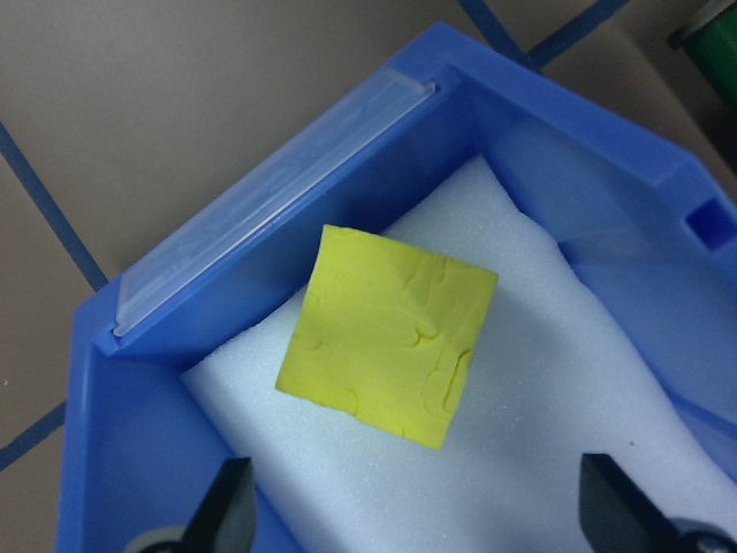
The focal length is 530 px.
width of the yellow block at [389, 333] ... 5.8 centimeters
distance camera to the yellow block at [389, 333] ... 17.5 centimeters
